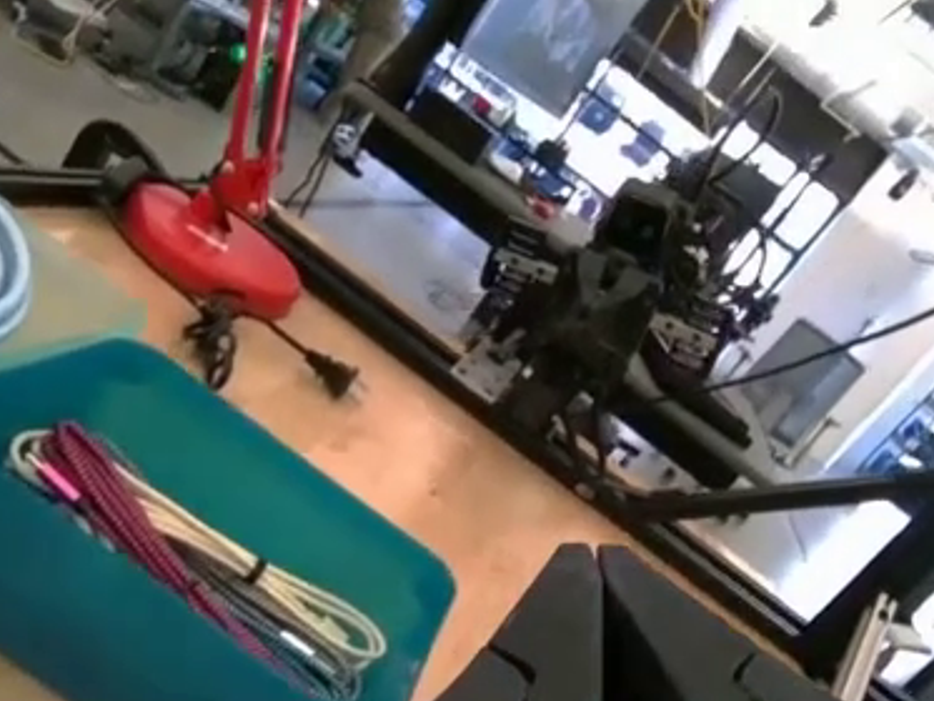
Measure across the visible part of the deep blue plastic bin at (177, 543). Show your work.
True size ~ 13.7 cm
Endpoints: (68, 700), (259, 427)
Size in the image = sqrt((259 - 68)**2 + (700 - 427)**2) = 333 px
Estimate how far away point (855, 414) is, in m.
4.326
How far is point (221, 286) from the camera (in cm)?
59.0
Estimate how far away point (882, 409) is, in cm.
427.4
